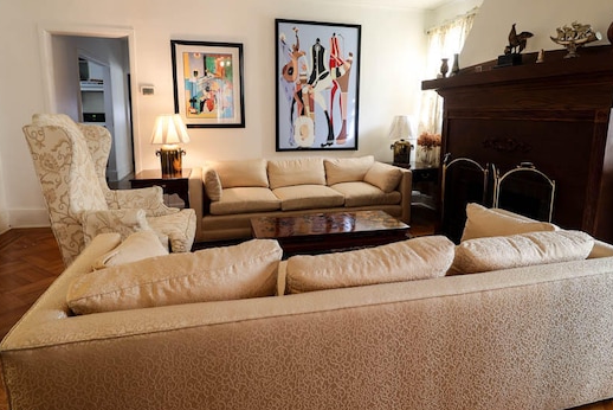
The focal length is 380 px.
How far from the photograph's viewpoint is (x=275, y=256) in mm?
1202

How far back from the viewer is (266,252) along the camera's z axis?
1.19 m

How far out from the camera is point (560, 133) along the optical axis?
2.48m

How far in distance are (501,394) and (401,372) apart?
1.42ft

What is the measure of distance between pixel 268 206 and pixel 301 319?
2.55 m

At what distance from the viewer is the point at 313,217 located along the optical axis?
3136mm

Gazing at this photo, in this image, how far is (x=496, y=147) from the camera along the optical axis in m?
3.07

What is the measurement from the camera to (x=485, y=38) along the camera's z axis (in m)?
3.28

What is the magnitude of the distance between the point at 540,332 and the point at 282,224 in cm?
190

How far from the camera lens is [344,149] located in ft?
15.2

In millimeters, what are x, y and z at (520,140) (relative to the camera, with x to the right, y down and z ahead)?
(1601, -486, 2826)

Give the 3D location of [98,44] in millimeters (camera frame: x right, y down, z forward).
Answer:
(-3096, -2393, 5505)

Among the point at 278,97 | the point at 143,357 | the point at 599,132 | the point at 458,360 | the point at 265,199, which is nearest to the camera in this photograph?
the point at 143,357

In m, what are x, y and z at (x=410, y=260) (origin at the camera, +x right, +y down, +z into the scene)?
(0.34, 0.18, 1.26)

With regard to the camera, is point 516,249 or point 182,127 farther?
point 182,127

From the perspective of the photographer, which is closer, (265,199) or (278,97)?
(265,199)

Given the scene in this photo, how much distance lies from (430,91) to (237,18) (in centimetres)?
237

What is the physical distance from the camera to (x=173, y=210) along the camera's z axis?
2.87 m

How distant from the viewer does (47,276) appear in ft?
9.43

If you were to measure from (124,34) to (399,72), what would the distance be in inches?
123

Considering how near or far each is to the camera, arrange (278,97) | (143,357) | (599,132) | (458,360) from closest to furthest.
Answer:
(143,357), (458,360), (599,132), (278,97)

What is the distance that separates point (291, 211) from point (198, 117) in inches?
60.9

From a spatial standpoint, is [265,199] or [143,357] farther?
[265,199]
